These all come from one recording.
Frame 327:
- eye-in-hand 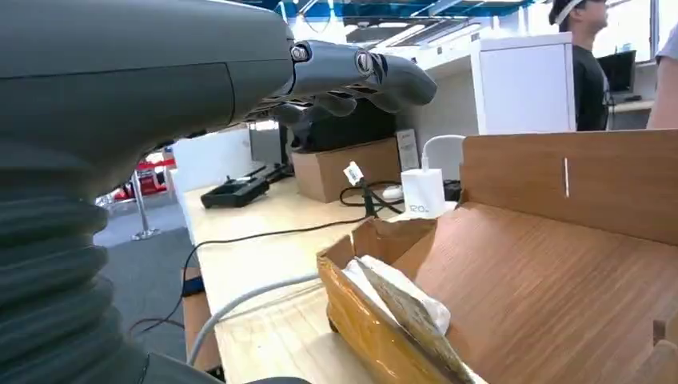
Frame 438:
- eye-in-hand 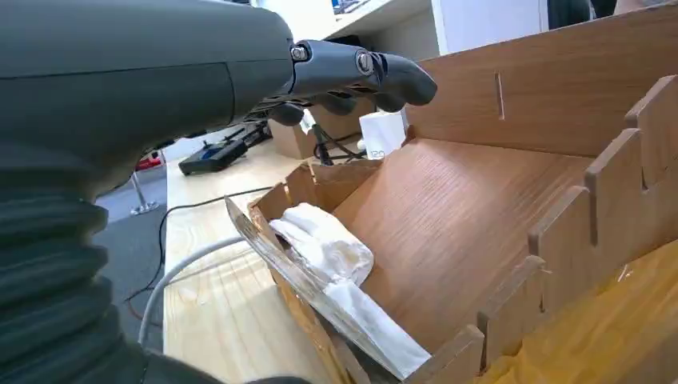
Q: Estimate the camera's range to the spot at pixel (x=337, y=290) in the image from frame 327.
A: 236 mm
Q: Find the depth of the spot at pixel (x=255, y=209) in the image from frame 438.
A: 240 mm
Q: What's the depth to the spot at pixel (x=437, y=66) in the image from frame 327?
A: 526 mm
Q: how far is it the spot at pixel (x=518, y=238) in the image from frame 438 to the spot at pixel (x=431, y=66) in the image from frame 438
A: 133 mm
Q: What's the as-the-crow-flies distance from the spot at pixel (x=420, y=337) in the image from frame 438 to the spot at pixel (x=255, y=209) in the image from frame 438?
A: 146 mm
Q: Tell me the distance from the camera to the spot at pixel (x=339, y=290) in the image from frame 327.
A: 230 mm
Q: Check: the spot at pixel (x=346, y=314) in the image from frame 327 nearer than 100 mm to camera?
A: no
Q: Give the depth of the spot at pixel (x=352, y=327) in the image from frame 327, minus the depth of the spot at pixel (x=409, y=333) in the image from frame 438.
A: 84 mm
